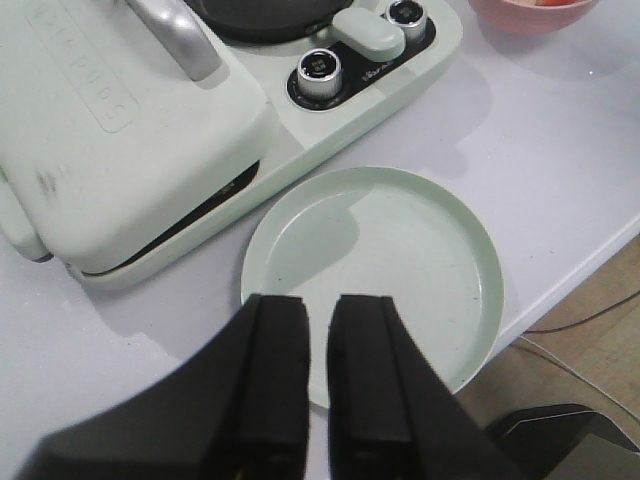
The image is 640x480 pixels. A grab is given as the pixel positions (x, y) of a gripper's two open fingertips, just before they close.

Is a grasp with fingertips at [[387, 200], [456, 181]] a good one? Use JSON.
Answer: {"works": false, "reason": "slips"}

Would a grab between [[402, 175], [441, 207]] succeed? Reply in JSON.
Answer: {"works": false, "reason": "too_narrow"}

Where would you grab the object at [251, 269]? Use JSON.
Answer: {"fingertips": [[404, 202], [417, 170]]}

